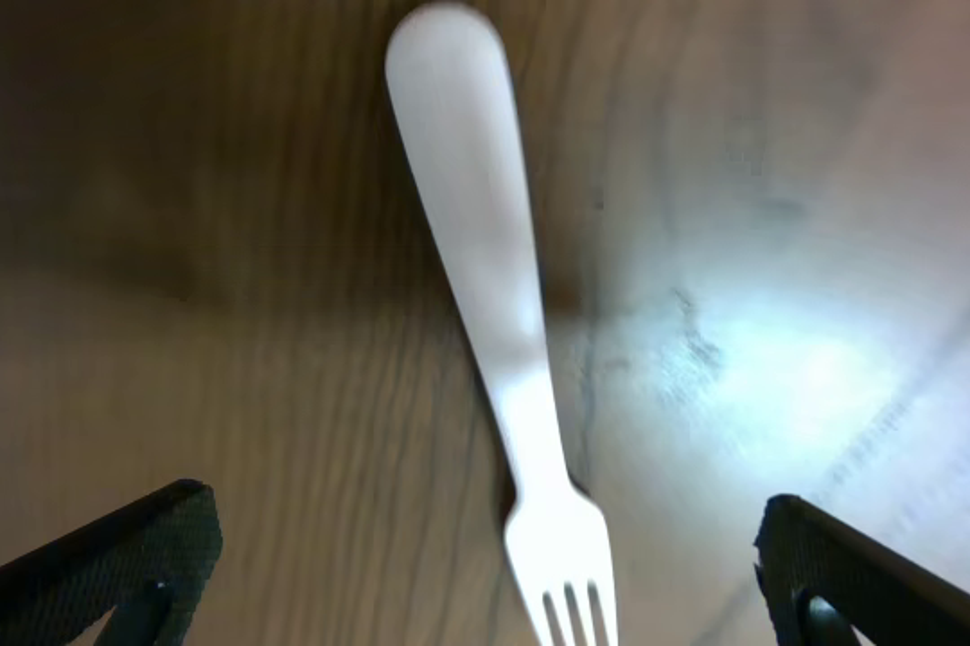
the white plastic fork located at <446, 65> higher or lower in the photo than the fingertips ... Higher
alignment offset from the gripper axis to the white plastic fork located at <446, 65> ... Left: 0.01 m, then up: 0.07 m
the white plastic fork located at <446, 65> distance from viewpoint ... 0.10 m
